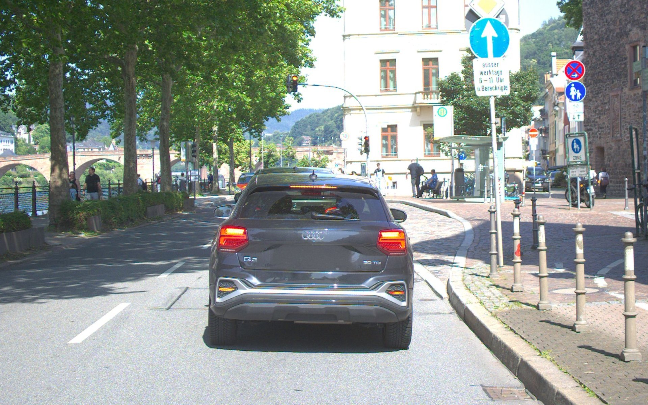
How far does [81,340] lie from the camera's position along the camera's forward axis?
34.8ft

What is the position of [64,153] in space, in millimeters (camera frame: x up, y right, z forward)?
(1234, -7128, 31996)

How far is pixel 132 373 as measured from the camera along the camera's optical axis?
878cm

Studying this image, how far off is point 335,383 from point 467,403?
3.57 feet

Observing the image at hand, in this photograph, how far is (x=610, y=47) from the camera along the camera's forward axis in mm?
57612

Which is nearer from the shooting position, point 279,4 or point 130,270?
point 130,270

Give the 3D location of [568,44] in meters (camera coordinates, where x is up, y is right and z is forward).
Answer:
(4.37, 7.05, 33.01)

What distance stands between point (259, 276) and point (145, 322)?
2612 mm

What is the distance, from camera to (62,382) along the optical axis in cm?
850

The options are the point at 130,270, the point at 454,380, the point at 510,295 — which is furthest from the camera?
the point at 130,270

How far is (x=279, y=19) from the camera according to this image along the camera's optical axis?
4001cm

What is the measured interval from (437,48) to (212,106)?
15.0 m

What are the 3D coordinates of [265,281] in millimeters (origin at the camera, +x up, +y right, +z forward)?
(-681, -459, 9488)

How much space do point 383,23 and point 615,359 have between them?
6614 cm

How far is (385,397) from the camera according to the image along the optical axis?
26.9 feet

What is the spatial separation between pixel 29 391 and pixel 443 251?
43.4 feet

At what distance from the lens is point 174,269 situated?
17663 millimetres

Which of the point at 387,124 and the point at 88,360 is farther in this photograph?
the point at 387,124

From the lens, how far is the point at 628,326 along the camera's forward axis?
999 cm

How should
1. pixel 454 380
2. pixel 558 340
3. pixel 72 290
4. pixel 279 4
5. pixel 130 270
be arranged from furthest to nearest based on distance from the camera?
pixel 279 4 > pixel 130 270 > pixel 72 290 > pixel 558 340 > pixel 454 380

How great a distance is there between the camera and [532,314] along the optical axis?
11.1 m

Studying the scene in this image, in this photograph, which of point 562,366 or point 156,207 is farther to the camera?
point 156,207

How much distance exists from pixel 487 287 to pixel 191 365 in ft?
17.0
